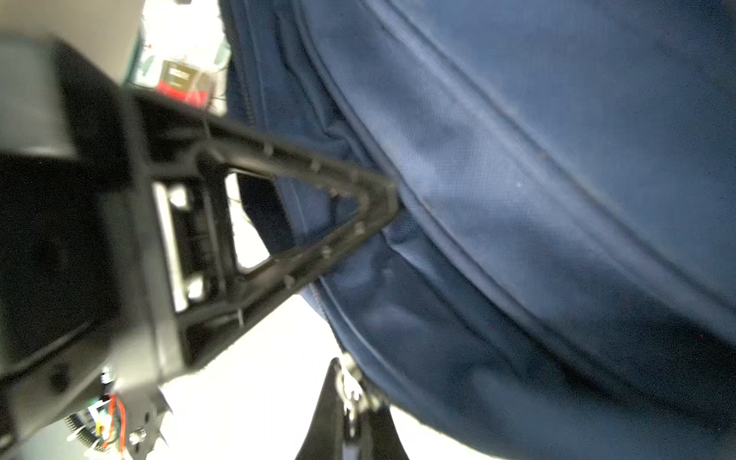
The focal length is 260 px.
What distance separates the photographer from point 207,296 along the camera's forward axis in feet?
0.23

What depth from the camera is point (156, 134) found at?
62 millimetres

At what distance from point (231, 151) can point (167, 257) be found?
1.22 inches

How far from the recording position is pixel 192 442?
21.9 cm

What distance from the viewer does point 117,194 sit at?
5.8 centimetres

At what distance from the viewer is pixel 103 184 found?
58 millimetres

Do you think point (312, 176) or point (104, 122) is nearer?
point (104, 122)

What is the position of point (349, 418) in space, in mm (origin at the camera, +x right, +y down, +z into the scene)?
(-5, 46, 68)

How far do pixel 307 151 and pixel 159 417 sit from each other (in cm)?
29.5

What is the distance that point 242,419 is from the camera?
196mm

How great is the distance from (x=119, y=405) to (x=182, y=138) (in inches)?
13.10

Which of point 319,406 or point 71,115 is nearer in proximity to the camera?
point 71,115

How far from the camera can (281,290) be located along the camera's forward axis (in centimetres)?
7.8

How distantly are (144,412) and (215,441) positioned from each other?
9.0cm

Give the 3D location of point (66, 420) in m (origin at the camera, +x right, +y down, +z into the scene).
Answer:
(-0.364, 0.217, 0.298)

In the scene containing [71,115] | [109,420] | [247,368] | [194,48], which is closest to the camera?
[71,115]

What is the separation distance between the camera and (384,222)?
0.09 m

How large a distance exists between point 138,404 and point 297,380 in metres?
0.19

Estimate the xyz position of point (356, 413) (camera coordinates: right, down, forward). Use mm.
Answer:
(-3, 45, 70)

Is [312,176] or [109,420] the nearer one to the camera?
[312,176]

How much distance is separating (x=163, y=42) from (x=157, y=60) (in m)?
0.02

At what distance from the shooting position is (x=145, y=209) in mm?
58

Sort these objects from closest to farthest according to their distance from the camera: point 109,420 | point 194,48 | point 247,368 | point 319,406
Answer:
point 319,406
point 247,368
point 194,48
point 109,420
